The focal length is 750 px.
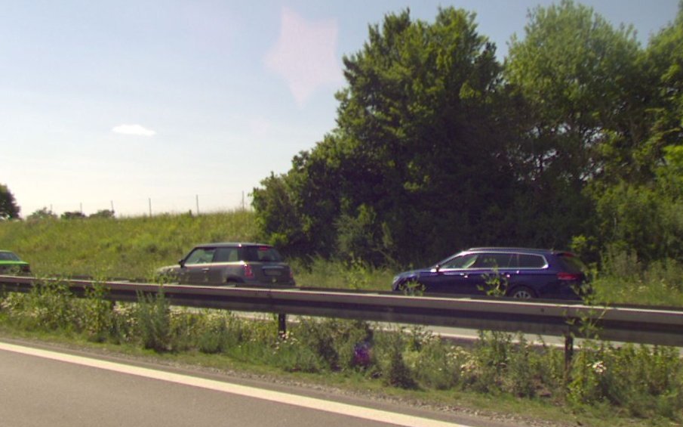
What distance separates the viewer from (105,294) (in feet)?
39.6

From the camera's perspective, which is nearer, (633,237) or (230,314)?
(230,314)

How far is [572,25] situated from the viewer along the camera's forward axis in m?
2.40

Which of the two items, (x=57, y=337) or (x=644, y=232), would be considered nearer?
(x=57, y=337)

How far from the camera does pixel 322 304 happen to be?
937 centimetres

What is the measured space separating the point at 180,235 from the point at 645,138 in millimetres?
28340

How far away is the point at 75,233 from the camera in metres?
57.1

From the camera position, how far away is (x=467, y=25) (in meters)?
2.64

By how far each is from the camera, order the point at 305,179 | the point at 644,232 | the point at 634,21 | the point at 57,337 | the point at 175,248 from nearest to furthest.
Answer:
the point at 634,21 → the point at 57,337 → the point at 644,232 → the point at 305,179 → the point at 175,248

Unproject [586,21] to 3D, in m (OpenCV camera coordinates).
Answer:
(0.75, -0.57, 2.37)

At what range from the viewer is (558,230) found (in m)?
31.6

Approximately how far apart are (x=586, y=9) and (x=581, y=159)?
115ft

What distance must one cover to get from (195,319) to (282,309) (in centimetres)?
197

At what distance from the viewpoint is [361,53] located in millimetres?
2967

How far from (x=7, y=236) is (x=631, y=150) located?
5019 cm

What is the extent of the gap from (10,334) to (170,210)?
42375 millimetres

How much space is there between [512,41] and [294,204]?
38087 millimetres

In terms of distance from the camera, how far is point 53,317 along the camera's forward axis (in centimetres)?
1244

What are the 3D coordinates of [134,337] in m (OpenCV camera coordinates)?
(-3.13, 1.81, 11.16)

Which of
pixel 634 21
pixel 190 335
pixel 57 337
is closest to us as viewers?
pixel 634 21

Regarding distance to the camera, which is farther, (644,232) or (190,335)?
(644,232)

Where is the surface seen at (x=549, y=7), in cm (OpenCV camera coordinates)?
(66, -63, 245)

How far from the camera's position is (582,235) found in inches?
1214
